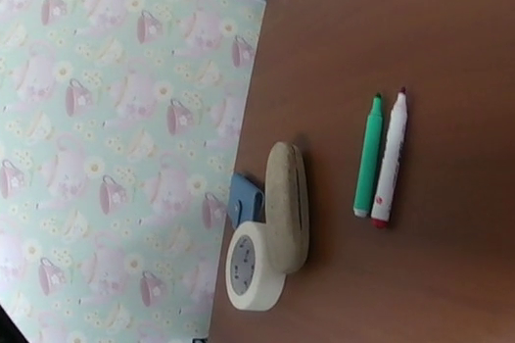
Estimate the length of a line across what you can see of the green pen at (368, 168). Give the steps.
Actual span ≈ 12.1 cm
Endpoints: (361, 217), (380, 96)
Span in the image = √((380 - 361)² + (217 - 96)²) = 122 px
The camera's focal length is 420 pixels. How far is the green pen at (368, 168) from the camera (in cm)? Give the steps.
Depth = focal length × actual span / span in the image = 420 × 12.1 / 122 = 41.7 cm
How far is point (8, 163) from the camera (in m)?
0.588
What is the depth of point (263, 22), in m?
0.721
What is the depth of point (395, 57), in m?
0.388
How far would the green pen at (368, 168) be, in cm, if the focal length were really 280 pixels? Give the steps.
Depth = focal length × actual span / span in the image = 280 × 12.1 / 122 = 27.8 cm
